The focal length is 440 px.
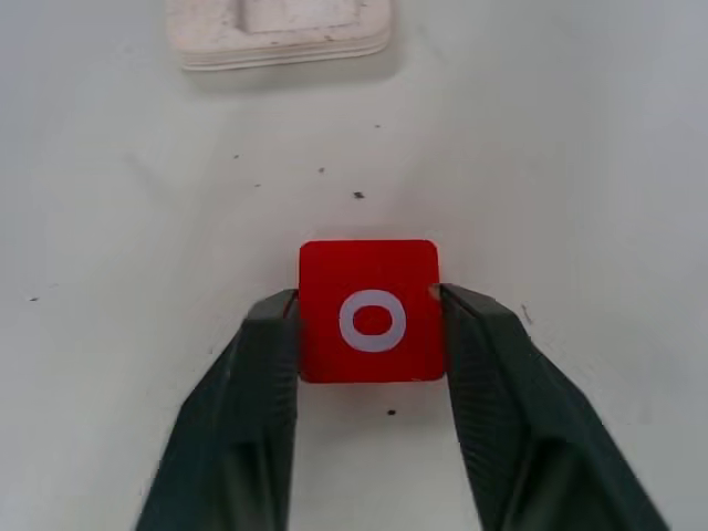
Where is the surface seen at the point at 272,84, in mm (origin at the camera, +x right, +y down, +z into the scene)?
(-20, -50, 120)

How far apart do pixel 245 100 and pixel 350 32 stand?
3.3 cm

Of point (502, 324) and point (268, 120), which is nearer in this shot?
point (502, 324)

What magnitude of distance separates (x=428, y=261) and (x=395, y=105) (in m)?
0.05

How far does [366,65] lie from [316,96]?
0.055ft

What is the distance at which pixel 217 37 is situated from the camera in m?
0.11

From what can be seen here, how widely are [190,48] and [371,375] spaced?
9.5 centimetres

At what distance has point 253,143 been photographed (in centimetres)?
11.8

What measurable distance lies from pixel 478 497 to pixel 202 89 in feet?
0.39

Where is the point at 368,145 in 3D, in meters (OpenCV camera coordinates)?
(0.006, -0.032, 0.118)

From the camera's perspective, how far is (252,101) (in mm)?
119

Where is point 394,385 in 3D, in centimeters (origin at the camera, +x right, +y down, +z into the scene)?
(1.2, 3.0, 10.9)

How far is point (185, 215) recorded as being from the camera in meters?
0.12

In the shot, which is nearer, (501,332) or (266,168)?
(501,332)

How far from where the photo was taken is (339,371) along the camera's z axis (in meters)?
0.09

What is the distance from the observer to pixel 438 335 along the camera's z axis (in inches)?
3.77

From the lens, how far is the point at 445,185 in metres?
0.12

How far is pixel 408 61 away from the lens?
0.398 ft

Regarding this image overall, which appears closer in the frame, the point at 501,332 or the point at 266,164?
the point at 501,332

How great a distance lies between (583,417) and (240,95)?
109 mm

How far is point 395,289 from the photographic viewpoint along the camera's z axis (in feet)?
0.32
